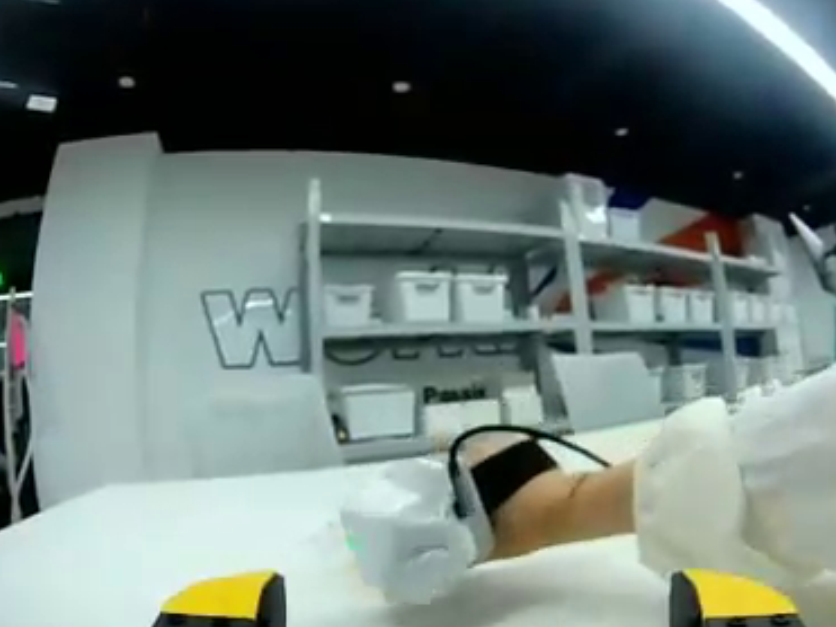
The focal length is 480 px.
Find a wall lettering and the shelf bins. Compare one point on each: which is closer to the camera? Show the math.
Wall lettering: pixel (253, 325), depth ≈ 264.4 cm
Shelf bins: pixel (418, 298), depth ≈ 235.4 cm
Compare the depths: 235.4 < 264.4
Answer: shelf bins
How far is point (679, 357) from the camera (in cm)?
370.5
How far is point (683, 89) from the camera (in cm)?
250.1
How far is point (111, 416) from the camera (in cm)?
205.0
